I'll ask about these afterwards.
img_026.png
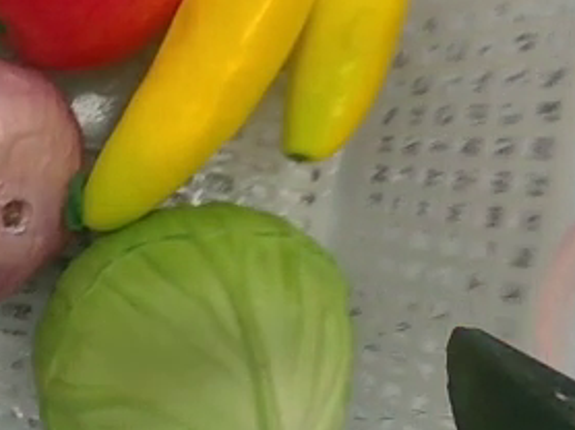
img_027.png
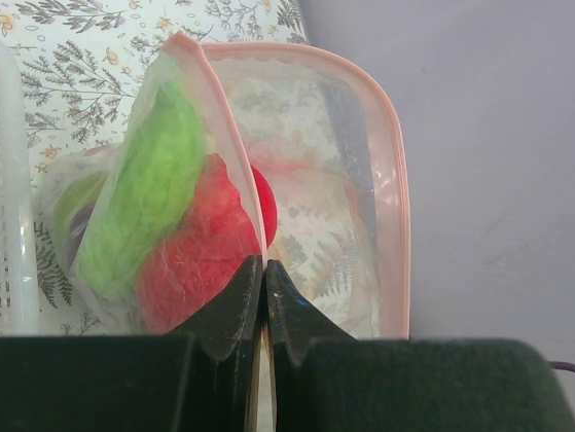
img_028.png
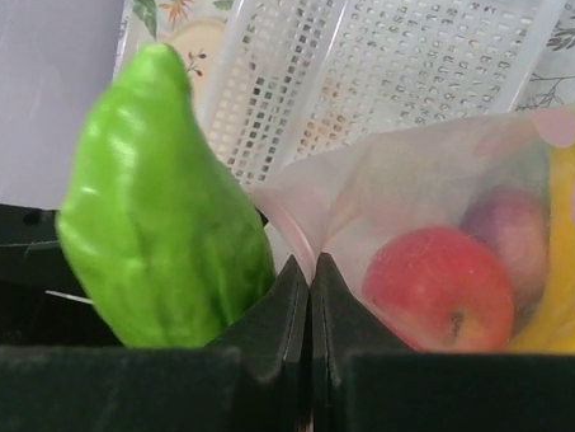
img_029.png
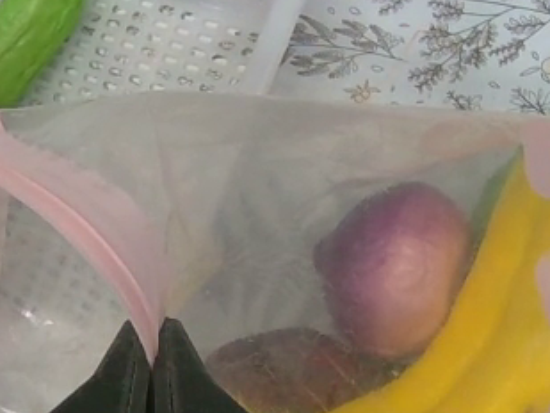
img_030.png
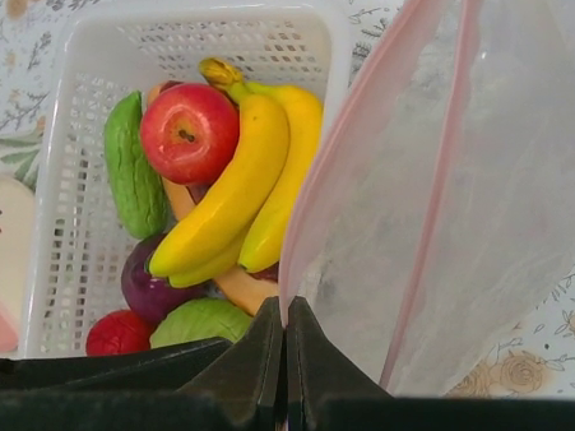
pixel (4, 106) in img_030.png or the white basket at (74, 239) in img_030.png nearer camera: the white basket at (74, 239) in img_030.png
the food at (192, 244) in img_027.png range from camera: 6.3 in
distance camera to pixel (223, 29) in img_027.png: 21.3 in
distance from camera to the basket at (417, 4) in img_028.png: 17.1 in
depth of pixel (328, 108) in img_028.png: 19.5 in
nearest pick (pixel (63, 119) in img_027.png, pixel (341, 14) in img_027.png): pixel (63, 119) in img_027.png
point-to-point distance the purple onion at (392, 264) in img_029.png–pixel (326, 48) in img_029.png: 6.8 in
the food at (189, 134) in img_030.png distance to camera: 14.4 in
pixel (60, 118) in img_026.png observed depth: 9.1 in
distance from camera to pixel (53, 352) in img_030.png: 17.3 in
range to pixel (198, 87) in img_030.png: 14.8 in
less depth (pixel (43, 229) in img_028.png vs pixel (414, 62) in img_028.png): pixel (43, 229) in img_028.png
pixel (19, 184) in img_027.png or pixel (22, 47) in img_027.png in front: pixel (19, 184) in img_027.png
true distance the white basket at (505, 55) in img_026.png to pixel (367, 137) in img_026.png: 2.6 in
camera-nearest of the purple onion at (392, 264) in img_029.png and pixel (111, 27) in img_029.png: the purple onion at (392, 264) in img_029.png
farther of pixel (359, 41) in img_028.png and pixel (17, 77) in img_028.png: pixel (17, 77) in img_028.png
